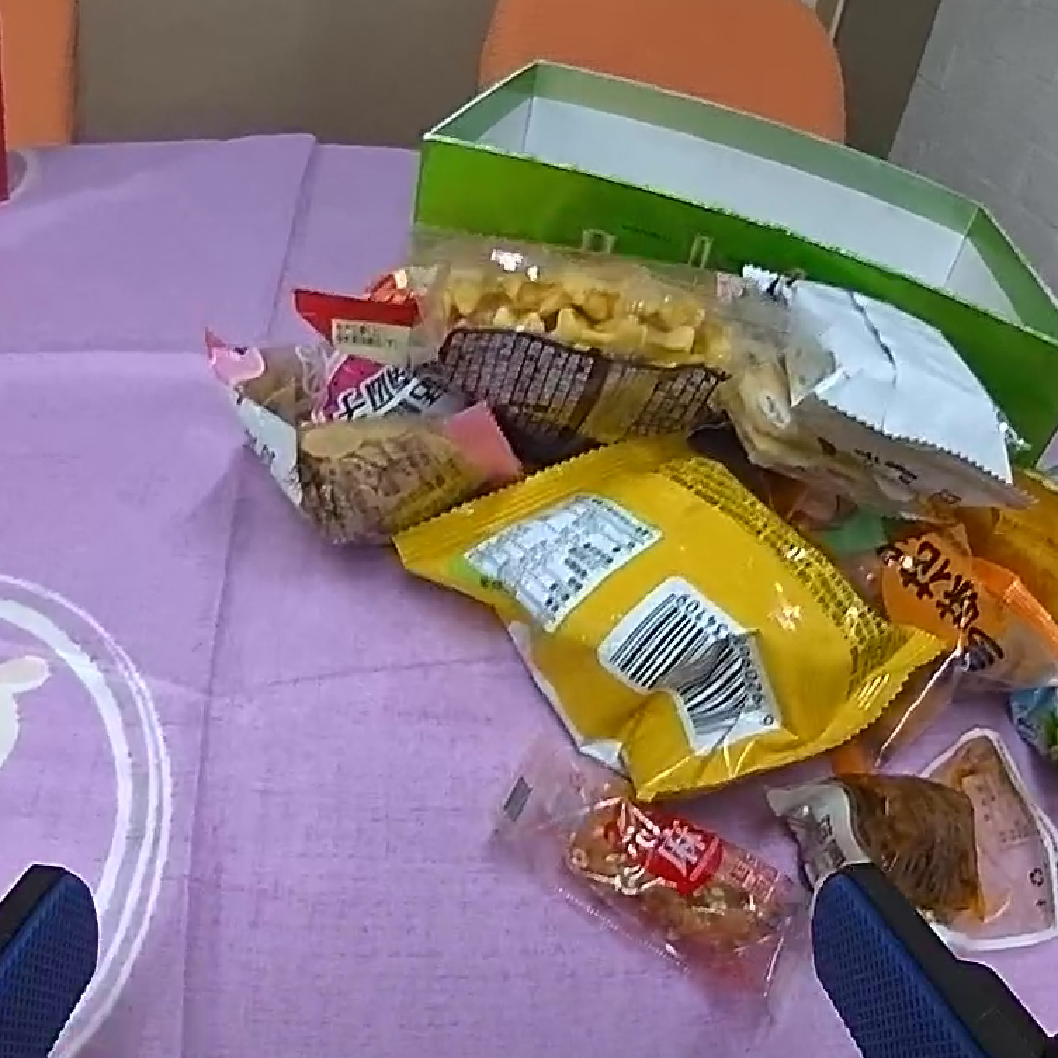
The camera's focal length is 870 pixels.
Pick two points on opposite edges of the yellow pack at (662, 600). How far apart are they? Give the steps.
True size ~ 6.7 cm
Edge pixels: (555, 707), (760, 503)
Size in the image = sqrt((760 - 555)**2 + (707 - 503)**2) = 289 px
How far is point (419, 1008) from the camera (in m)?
0.153
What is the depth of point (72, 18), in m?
0.632
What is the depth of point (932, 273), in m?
0.417
